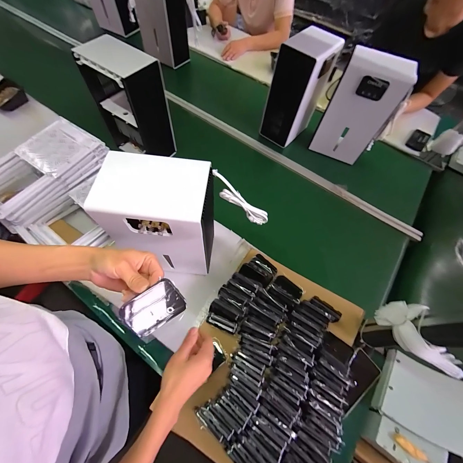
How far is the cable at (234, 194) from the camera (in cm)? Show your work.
Edges: (212, 173), (267, 220)
Real size ~ 17.4 cm
Apparent size = sqrt((267 - 212)**2 + (220 - 173)**2) = 72 px
Focal length ~ 220 px
Distance = focal length * real size / apparent size = 220 * 17.4 / 72 = 53.2 cm
